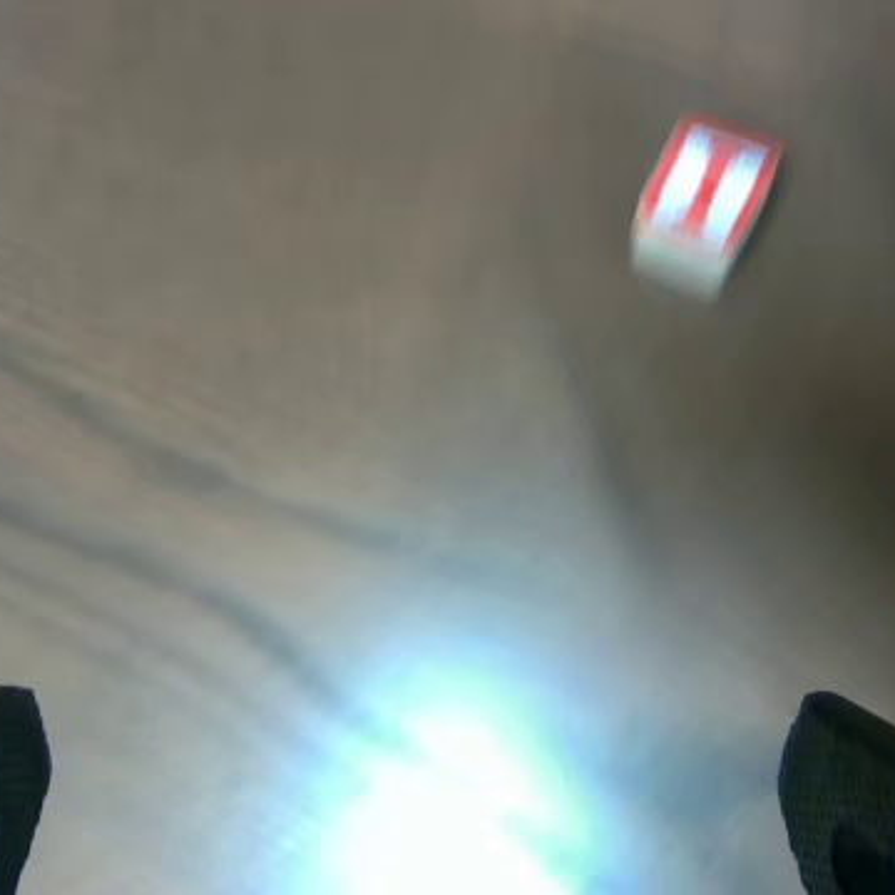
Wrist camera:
<question>Let me know the depth of the red-edged block seen at (707, 190). I need it in mm. Reply in plain English.</question>
<answer>Roughly 226 mm from the viewpoint.</answer>
<question>Which vertical adjustment, up or down in the camera picture, aims the jaws straight at the red-edged block seen at (707, 190)? Reply in plain English.</question>
<answer>Head up to aim at the red-edged block seen at (707, 190).</answer>
<question>left or right of the gripper, the red-edged block seen at (707, 190)? Reply in plain English.</question>
<answer>Hmm, right.</answer>
